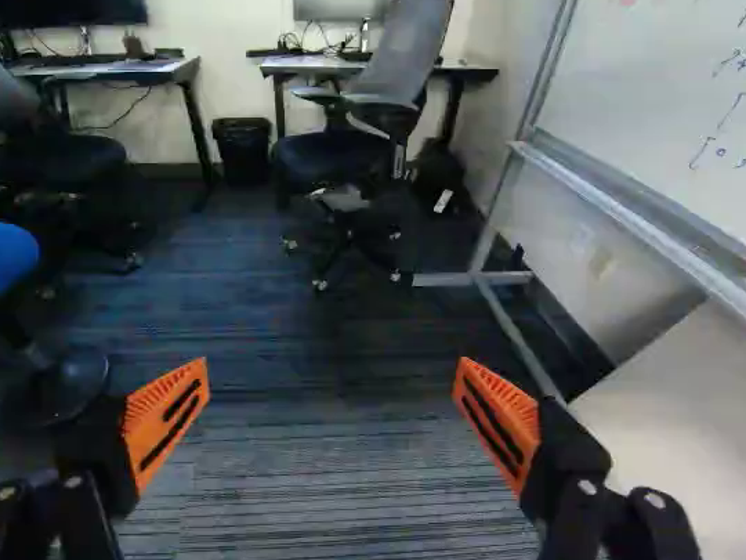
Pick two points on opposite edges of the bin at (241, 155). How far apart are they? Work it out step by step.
True span: about 42.4 cm
Edges: (241, 118), (241, 185)
Span in the image = 185 - 118 = 67 px
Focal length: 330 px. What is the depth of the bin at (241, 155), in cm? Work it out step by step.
Depth = focal length * true span / span in the image = 330 * 42.4 / 67 = 208.8 cm
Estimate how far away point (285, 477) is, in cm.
91.0
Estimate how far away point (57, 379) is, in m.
1.007
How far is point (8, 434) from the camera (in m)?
0.953
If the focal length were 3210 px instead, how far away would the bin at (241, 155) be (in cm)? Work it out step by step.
Depth = focal length * true span / span in the image = 3210 * 42.4 / 67 = 2031.4 cm
